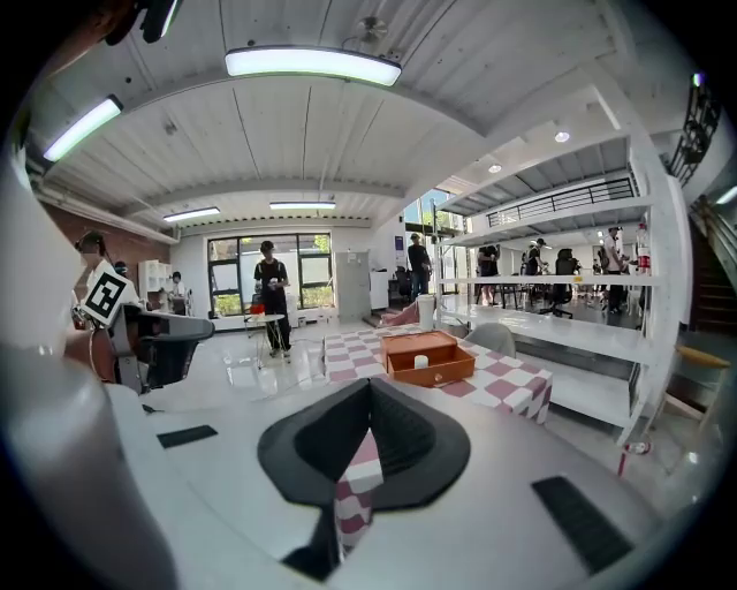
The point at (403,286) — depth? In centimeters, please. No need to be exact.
484 centimeters
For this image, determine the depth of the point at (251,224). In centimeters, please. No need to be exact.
385 centimeters
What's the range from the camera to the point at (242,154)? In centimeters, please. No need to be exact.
164 centimeters
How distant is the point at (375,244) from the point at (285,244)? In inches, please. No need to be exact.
104 inches
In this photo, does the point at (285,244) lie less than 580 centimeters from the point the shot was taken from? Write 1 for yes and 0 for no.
1
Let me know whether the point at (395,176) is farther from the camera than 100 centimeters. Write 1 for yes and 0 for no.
1
